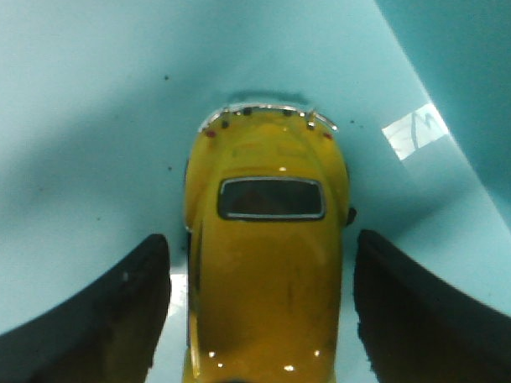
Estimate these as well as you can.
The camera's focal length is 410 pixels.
If the jaws kept going straight ahead, would they pass within 4.2 centimetres of the blue box near <91, 73>? Write 1 for yes and 0 for no. -> 0
Given the wrist camera frame, should the end effector be moved up or down to point directly at the yellow beetle near <266, 248>? -> up
Estimate how much forward motion is left before the fingertips come level with the blue box near <91, 73>. Report lengths in cm. Just the number. -> 2.4
